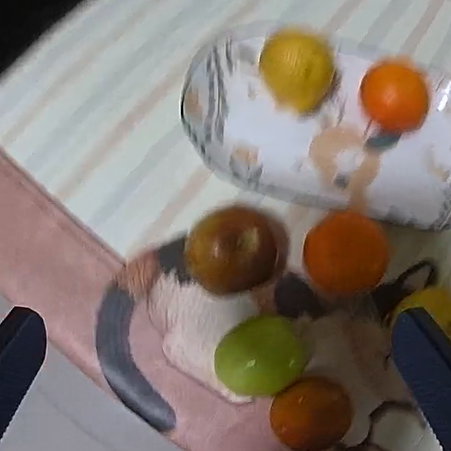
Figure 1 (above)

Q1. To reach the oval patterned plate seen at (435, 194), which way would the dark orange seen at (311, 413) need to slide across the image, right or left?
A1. right

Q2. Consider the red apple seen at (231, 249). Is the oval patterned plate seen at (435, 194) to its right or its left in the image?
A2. right

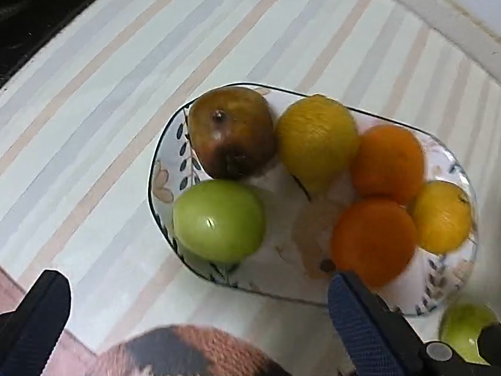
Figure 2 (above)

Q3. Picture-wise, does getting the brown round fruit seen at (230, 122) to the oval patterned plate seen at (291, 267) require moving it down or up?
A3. down

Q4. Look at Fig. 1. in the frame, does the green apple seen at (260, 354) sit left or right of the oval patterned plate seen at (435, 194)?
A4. left

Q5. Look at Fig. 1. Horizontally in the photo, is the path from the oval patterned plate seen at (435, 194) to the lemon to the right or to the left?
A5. left

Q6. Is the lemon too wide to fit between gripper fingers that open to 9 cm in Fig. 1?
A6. no

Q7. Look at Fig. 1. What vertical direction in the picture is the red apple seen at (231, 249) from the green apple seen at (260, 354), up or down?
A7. up

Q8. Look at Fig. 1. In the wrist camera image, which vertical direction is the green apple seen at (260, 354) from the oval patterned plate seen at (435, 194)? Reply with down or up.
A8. down

